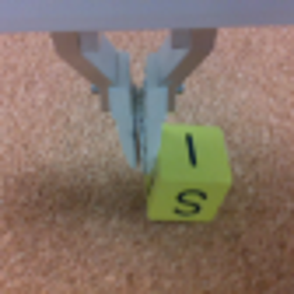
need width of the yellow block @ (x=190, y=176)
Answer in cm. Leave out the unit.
3.3
